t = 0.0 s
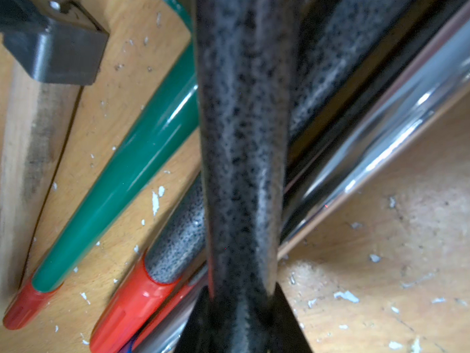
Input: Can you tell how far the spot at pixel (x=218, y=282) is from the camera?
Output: 7.1 cm
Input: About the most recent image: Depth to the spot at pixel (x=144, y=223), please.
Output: 14.4 cm
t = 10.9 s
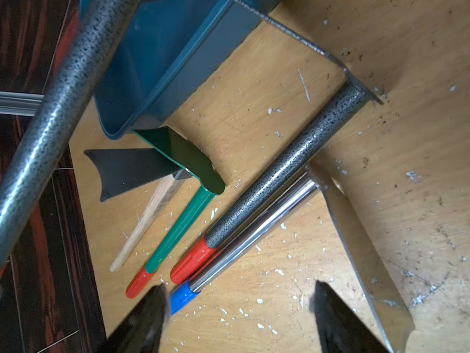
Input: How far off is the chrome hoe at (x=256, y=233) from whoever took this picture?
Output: 23.5 cm
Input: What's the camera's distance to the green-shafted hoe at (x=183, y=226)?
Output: 32.7 cm
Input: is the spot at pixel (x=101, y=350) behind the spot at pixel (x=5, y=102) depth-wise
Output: no
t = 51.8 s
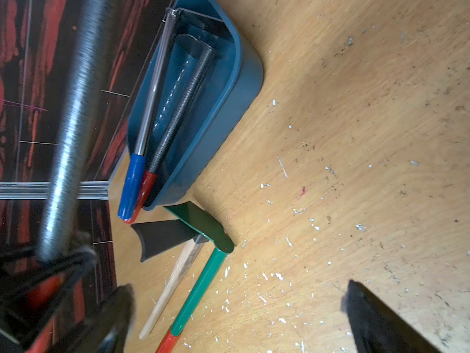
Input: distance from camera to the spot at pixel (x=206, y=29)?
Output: 37.1 cm
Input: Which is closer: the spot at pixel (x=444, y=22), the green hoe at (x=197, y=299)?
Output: the spot at pixel (x=444, y=22)
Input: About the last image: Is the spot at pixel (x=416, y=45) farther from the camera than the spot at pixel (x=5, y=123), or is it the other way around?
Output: the spot at pixel (x=5, y=123)
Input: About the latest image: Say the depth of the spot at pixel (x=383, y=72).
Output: 22.1 cm
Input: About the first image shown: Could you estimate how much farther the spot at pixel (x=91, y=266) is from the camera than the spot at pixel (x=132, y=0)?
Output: 7.6 cm
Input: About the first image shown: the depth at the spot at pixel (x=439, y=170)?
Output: 7.8 cm
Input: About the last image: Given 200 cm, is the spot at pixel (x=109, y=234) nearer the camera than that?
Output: yes
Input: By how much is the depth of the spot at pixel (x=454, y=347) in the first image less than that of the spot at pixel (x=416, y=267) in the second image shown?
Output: 7.9 cm
